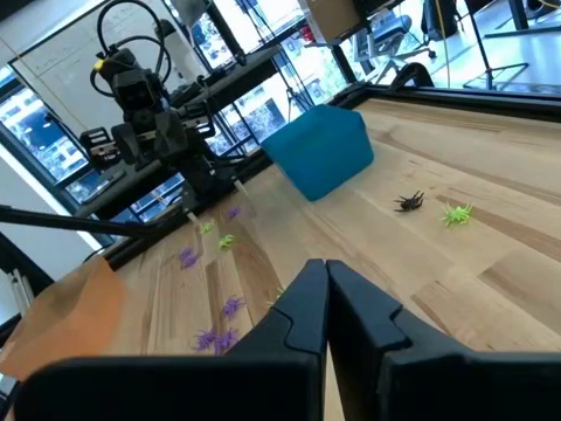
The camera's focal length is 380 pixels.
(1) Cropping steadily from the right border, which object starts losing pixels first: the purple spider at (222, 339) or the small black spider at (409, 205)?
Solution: The small black spider.
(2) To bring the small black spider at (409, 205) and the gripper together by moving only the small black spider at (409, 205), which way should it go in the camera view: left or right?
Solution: Left.
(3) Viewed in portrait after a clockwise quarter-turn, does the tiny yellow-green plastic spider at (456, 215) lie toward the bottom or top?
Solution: Bottom.
